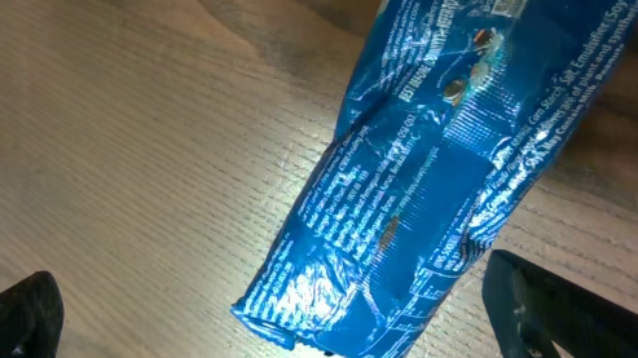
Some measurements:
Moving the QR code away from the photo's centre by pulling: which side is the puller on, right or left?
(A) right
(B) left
(A) right
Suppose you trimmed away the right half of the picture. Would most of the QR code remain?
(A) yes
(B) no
(B) no
